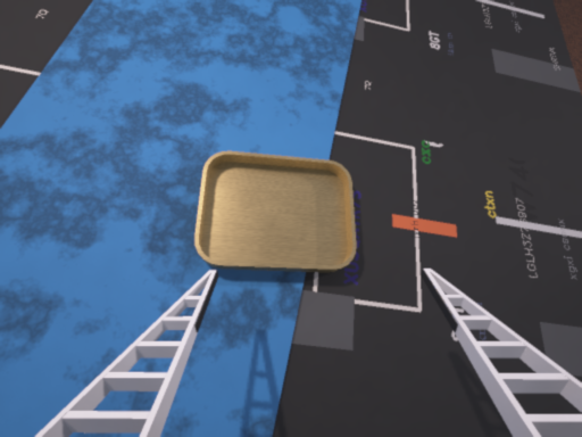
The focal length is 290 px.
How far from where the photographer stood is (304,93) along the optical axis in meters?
0.261

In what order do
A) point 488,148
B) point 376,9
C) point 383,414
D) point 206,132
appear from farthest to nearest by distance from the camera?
point 376,9, point 488,148, point 206,132, point 383,414

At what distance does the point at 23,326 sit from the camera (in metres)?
0.170

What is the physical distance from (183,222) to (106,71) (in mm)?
148

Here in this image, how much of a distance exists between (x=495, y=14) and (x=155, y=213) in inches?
17.63

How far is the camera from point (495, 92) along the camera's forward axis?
0.304 metres

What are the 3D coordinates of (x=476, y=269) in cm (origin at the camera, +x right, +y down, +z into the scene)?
(15.0, 4.1, 23.2)

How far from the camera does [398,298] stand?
21.4 cm

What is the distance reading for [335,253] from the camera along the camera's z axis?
8.36 inches

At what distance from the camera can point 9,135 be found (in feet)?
0.677

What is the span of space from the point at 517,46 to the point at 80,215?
1.564ft

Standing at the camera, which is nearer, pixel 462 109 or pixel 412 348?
pixel 412 348

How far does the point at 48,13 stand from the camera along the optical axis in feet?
0.816

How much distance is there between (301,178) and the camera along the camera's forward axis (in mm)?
229

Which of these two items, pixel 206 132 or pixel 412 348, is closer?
pixel 412 348

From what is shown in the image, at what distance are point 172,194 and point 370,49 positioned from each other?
245mm

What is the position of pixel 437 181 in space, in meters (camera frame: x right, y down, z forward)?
(0.129, -0.033, 0.255)

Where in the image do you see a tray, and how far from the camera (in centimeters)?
(275, 213), 21.5 centimeters
